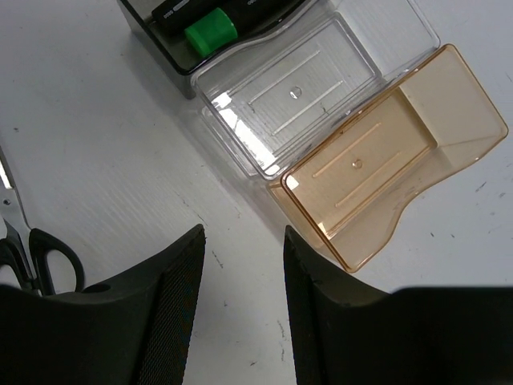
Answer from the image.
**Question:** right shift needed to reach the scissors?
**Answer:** nope

